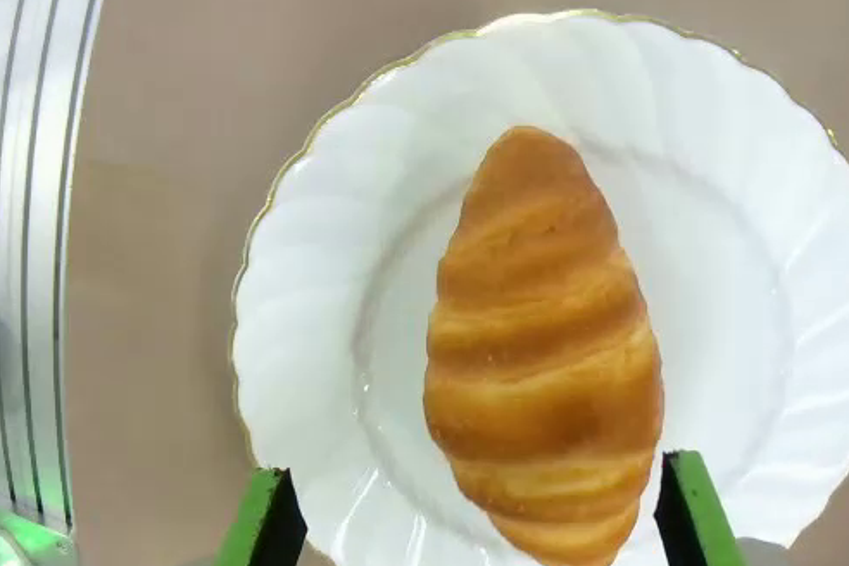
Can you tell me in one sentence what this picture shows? A golden-brown, croissant-shaped bread roll lies on a white plate with a gold scalloped rim, with two green and black gripper fingers at the bottom and a silvery striped object at the left edge.
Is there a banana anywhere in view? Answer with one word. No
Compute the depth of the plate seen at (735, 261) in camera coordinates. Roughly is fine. approx. 18cm
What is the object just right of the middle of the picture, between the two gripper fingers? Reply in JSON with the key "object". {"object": "bread roll"}
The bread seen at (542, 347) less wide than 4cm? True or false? false
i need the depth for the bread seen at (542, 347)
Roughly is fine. approx. 15cm
